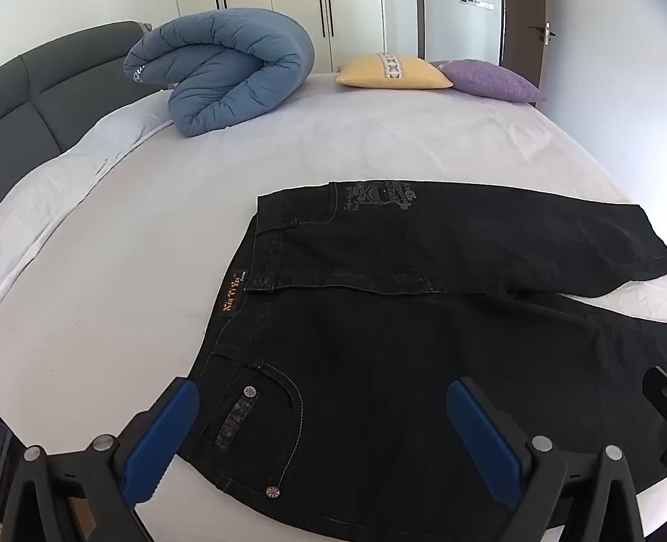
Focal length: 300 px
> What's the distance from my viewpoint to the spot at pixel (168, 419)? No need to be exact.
80 mm
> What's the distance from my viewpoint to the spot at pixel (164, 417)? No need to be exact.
78 mm
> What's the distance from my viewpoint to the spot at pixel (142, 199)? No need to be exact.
526 mm
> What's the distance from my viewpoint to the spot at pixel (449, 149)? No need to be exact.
535 mm
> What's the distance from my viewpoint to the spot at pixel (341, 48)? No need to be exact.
2139 mm
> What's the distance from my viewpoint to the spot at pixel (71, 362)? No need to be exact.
254 mm
